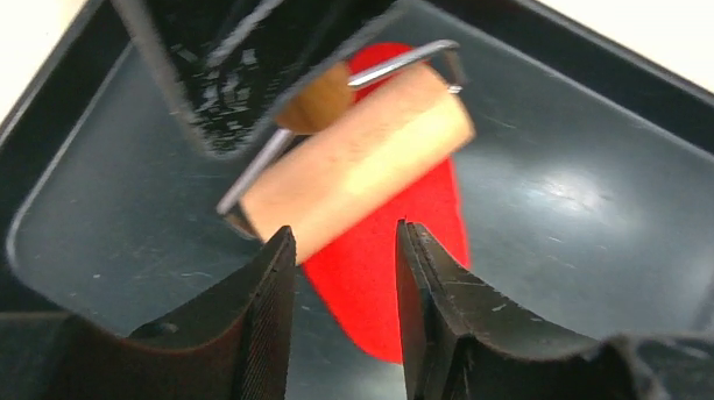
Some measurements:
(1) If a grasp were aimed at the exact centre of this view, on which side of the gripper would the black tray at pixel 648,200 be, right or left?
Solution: right
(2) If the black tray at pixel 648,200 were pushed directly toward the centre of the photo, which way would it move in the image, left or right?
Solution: left
